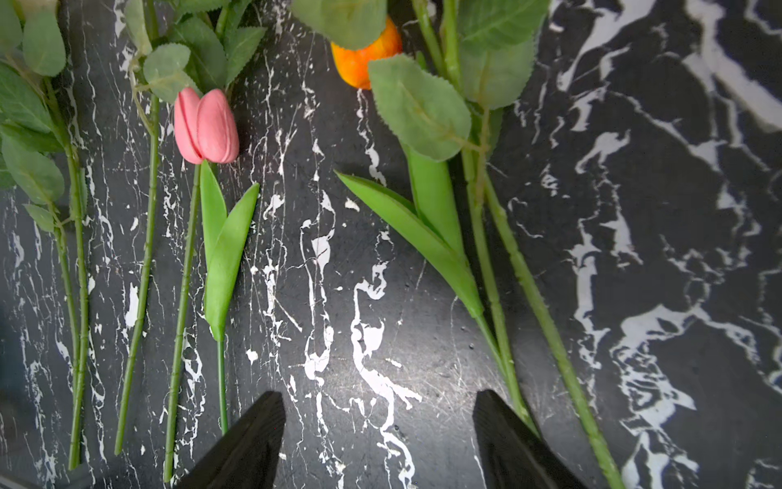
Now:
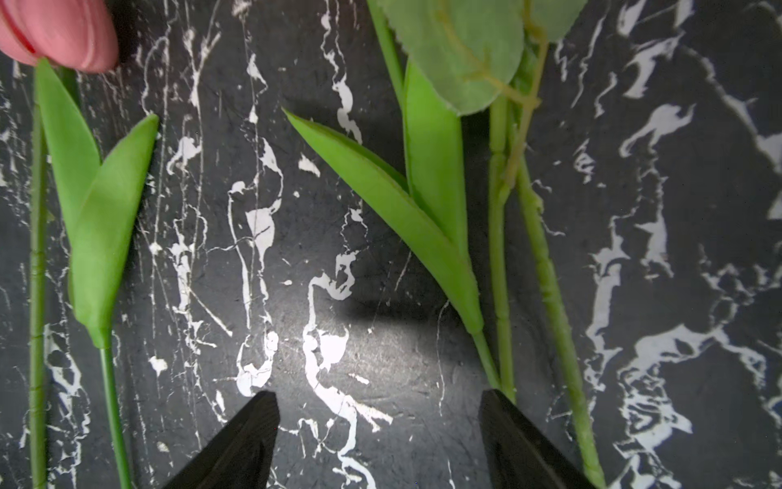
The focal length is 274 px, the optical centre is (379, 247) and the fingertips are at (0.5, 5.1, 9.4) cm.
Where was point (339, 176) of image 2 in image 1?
[372, 210]
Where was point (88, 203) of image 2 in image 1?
[218, 242]
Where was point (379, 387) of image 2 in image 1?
[409, 369]
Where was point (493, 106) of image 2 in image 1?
[461, 153]
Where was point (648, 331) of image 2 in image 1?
[631, 312]
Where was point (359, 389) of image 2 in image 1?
[394, 371]
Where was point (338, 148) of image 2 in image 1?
[369, 191]
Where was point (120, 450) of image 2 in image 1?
[224, 425]
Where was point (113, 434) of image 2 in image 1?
[221, 411]
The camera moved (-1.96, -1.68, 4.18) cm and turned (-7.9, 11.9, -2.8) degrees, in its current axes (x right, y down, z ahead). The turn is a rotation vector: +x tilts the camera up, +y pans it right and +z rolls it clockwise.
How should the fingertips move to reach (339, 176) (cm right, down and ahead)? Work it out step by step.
In image 1: (372, 210)
Lens distortion: small
With the camera's turn undone = (372, 210) rotated by (7.9, -11.9, 2.8) degrees = (316, 167)
Parallax in x = 316 - 339 = -23 px
Pixels from centre = 316 - 379 = -63 px
Depth = (focal length * move right - pixels from centre * move ahead) / parallax = (274 * (-1.96) - (-63) * 4.18) / (-23) = (-537.04 - (-263.34)) / (-23) = -273.7 / (-23) = 11.9 cm
Right of the camera: about -1.7 cm
Down from the camera: about -2.9 cm
Offset = (right, down, depth) - fingertips = (-1.7, -2.9, 11.9) - (0.5, 5.1, 9.4) = (-2.2, -8.0, 2.5) cm
Is that point where the fingertips would close? no
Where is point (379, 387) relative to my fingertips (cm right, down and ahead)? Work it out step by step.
In image 1: (409, 369)
Lens distortion: small
With the camera's turn undone = (409, 369) rotated by (7.9, -11.9, 2.8) degrees = (347, 326)
Parallax in y = 326 - 387 = -61 px
Pixels from centre = 326 - 247 = 79 px
Depth = (focal length * move down - pixels from centre * move ahead) / parallax = (274 * (-1.68) - 79 * 4.18) / (-61) = (-460.32 - 330.22) / (-61) = -790.54 / (-61) = 13.0 cm
Right of the camera: about 0.0 cm
Down from the camera: about 6.2 cm
Offset = (right, down, depth) - fingertips = (0.0, 6.2, 13.0) - (0.5, 5.1, 9.4) = (-0.5, 1.1, 3.6) cm
Is that point where the fingertips would close? no
